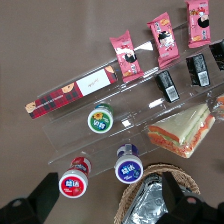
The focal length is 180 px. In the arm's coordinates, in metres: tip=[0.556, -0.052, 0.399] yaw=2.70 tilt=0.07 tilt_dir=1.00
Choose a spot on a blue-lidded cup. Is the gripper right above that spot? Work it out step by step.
Blue-lidded cup: pixel (129, 169)
Spot straight below the gripper: (121, 104)
Offset right in the picture ≈ 0.018 m
Offset up in the picture ≈ -0.093 m
Picture right, in the arm's axes = (cos(yaw), sin(yaw)) = (cos(2.70), sin(2.70)) = (-0.904, 0.427)
Picture up, in the arm's axes = (-sin(yaw), cos(yaw)) = (-0.427, -0.904)
Move = offset right * picture right + offset up * picture up = 0.018 * (-0.904, 0.427) + (-0.093) * (-0.427, -0.904) = (0.023, 0.092) m
New position = tip + move = (0.556, -0.052) + (0.023, 0.092) = (0.579, 0.040) m
Length of the move = sqrt(0.023^2 + 0.092^2) = 0.095 m
Lined up (within 0.02 m)? 0.095 >= 0.02, so no
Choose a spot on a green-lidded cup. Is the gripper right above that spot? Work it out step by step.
Green-lidded cup: pixel (101, 120)
Spot straight below the gripper: (121, 104)
Offset right in the picture ≈ -0.041 m
Offset up in the picture ≈ -0.009 m
Picture right, in the arm's axes = (cos(yaw), sin(yaw)) = (cos(2.70), sin(2.70)) = (-0.904, 0.427)
Picture up, in the arm's axes = (-sin(yaw), cos(yaw)) = (-0.427, -0.904)
Move = offset right * picture right + offset up * picture up = -0.041 * (-0.904, 0.427) + (-0.009) * (-0.427, -0.904) = (0.041, -0.009) m
New position = tip + move = (0.556, -0.052) + (0.041, -0.009) = (0.597, -0.061) m
Length of the move = sqrt(0.041^2 + (-0.009)^2) = 0.042 m
Lined up (within 0.02 m)? 0.042 >= 0.02, so no
